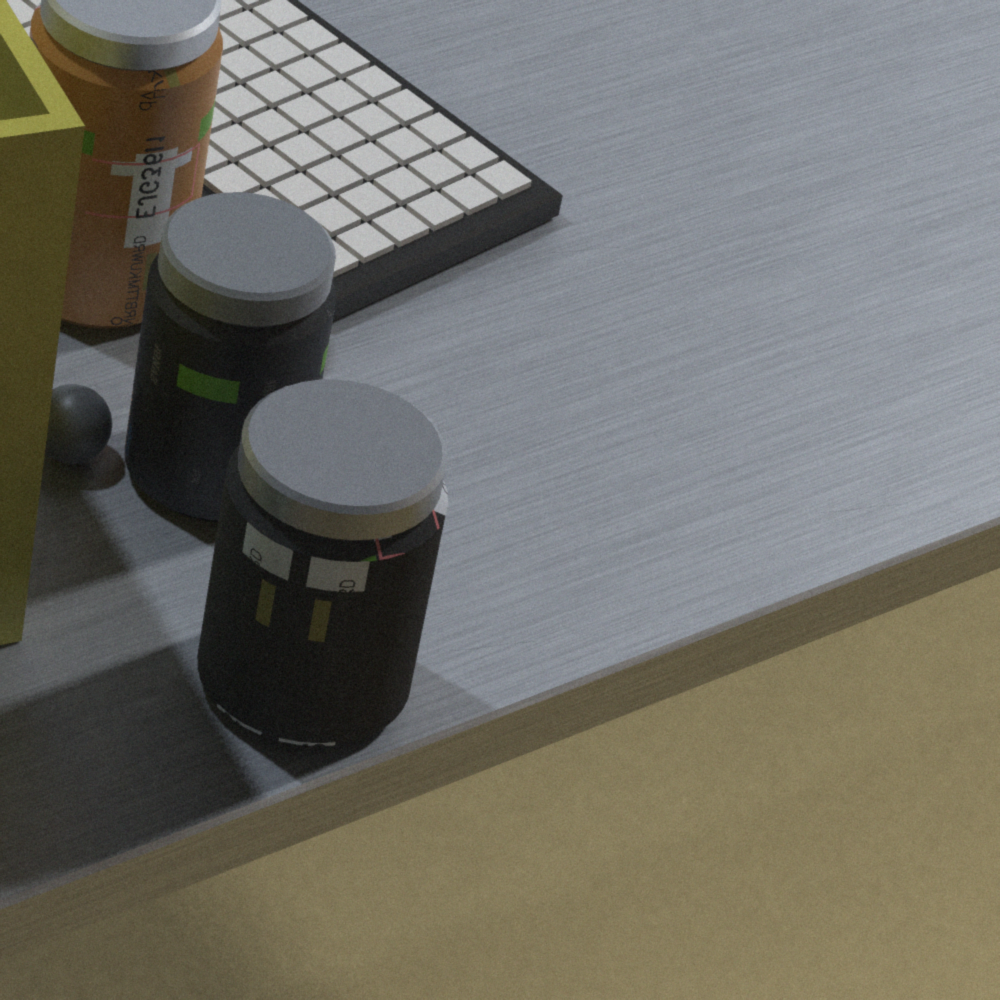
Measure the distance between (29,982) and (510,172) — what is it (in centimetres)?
83.7

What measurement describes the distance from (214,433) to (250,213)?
0.08 metres

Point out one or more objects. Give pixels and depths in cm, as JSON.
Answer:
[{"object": "jar", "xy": [223, 338], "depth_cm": 149.9}]

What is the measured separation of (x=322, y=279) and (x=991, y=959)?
1152 millimetres

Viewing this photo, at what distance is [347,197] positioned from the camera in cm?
169.3

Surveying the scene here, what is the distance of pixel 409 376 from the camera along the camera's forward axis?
5.386 ft

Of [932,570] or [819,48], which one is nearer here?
[932,570]

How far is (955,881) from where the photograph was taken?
8.502 feet

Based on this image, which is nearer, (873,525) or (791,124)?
(873,525)

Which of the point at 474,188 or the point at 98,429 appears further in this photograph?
the point at 474,188

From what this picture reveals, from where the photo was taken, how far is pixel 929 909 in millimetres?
2570

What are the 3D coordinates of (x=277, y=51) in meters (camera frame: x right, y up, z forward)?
(-0.091, 0.183, 1.761)

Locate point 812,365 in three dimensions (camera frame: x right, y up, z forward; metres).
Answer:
(0.122, 0.052, 1.687)

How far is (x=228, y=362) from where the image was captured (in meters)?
1.50

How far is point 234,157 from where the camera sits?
1.70m

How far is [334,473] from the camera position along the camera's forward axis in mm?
1419

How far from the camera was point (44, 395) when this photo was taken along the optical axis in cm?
142.3

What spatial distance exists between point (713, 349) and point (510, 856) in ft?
2.97
